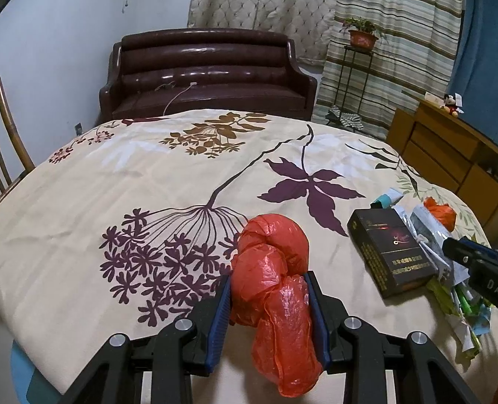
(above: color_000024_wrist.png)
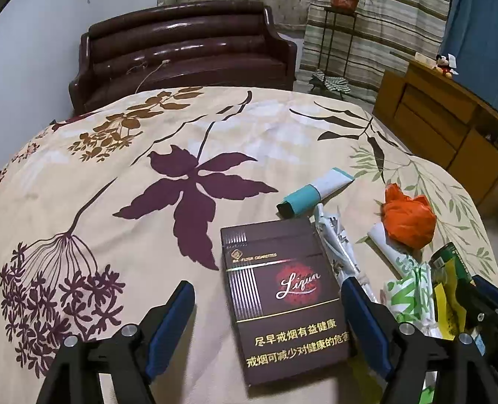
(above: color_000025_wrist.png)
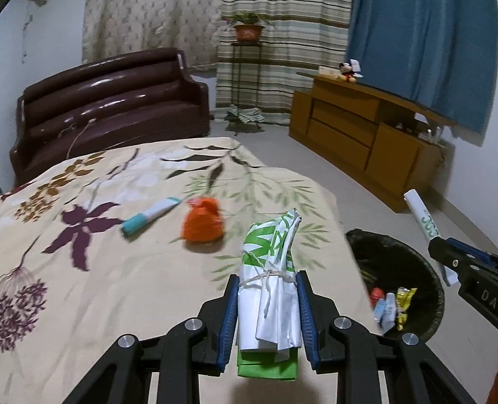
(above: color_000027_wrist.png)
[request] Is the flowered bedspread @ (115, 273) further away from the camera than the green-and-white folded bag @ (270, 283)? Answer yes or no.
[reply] yes
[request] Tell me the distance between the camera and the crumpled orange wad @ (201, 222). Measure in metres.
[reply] 0.216
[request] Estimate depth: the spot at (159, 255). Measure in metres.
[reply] 0.216
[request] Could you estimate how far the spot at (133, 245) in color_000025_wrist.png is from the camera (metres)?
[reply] 0.145
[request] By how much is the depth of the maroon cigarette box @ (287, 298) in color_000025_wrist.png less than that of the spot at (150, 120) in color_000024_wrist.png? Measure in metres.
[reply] 0.345
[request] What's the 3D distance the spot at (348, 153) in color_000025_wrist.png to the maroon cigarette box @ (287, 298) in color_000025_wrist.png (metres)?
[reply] 0.186
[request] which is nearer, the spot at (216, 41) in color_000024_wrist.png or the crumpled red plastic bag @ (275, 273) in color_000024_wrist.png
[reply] crumpled red plastic bag @ (275, 273) in color_000024_wrist.png
